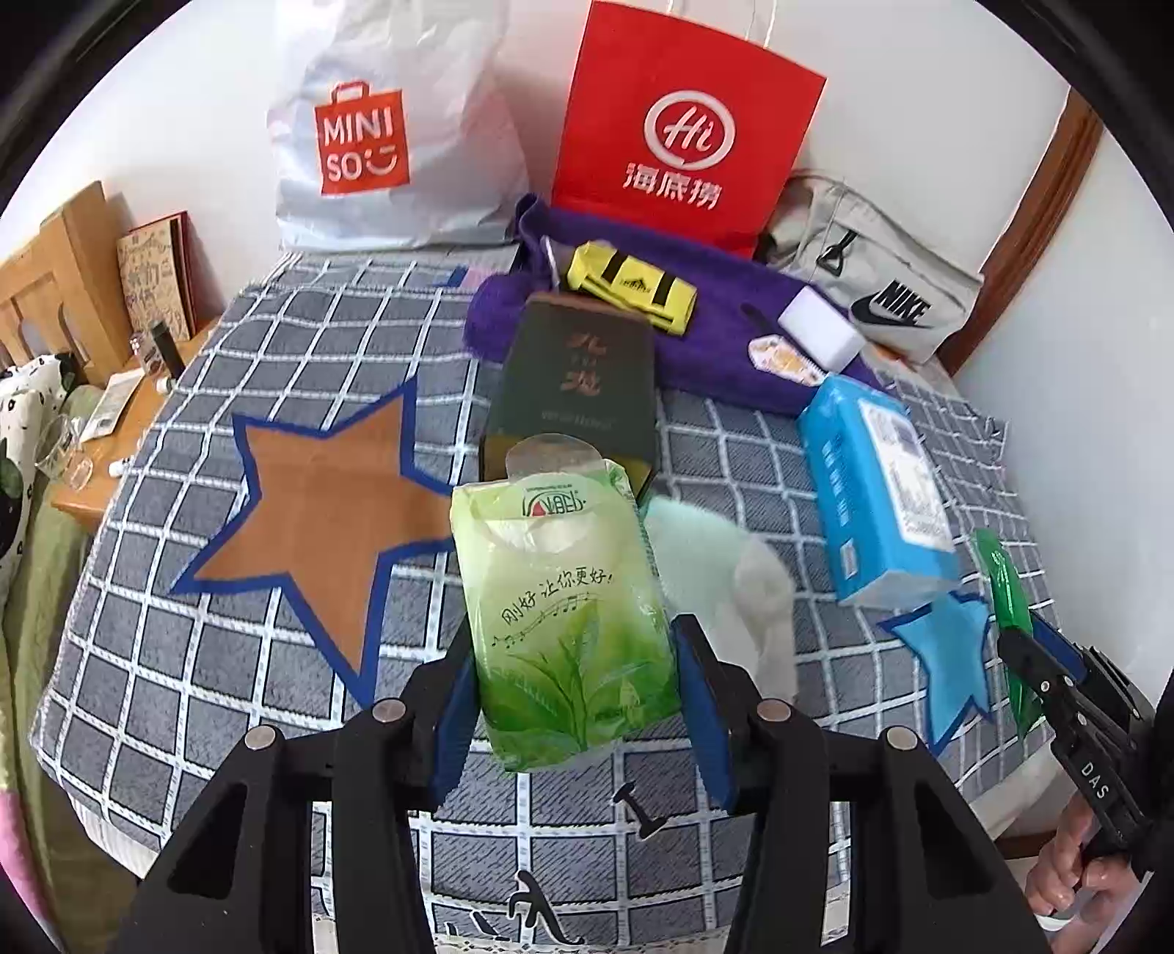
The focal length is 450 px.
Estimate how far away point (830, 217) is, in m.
0.369
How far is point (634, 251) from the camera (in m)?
0.400
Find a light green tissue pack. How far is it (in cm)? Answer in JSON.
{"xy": [577, 664], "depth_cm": 9.9}
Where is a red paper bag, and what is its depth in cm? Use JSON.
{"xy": [674, 160], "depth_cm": 32.7}
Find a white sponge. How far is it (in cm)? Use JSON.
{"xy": [829, 339], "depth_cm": 34.9}
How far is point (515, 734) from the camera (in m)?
0.095
